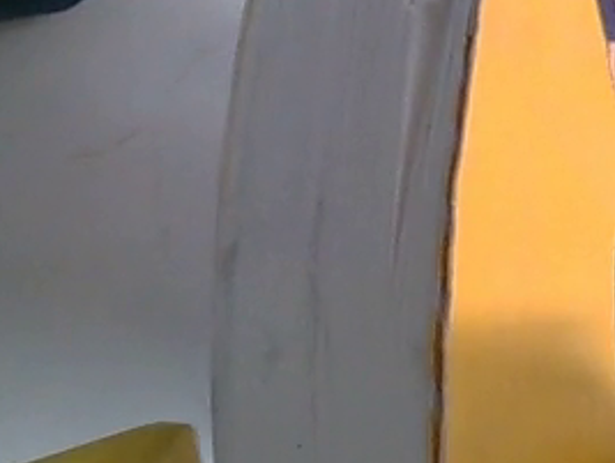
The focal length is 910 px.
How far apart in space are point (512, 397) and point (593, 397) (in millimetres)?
15

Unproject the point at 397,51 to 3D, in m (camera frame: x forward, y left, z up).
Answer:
(0.081, -0.008, 0.016)

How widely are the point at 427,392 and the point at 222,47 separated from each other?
30.6 centimetres

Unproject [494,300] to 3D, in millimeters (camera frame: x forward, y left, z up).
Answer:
(77, -16, -6)

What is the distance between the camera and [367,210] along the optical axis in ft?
0.256

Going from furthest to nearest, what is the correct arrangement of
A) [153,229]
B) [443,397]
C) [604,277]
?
[153,229] > [604,277] > [443,397]

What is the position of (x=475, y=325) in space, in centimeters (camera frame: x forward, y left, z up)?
(7.4, -1.4, -0.8)

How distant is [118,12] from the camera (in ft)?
1.034

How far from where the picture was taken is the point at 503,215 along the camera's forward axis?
0.261ft

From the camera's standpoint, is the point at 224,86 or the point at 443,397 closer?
the point at 443,397

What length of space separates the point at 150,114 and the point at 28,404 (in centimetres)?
10.8

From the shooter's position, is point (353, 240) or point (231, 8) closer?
point (353, 240)

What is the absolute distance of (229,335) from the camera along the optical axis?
8.3 cm

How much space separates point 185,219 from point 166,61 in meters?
0.059

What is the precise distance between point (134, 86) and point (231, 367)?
246 mm

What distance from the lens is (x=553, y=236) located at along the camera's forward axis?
86 millimetres

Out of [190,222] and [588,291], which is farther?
[190,222]

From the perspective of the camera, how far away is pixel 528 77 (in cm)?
8.6

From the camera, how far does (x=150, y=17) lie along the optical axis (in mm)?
329

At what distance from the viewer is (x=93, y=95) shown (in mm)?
297

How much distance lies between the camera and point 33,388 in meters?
0.257

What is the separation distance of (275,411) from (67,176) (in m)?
0.216

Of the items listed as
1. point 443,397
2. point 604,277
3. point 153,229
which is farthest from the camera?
point 153,229
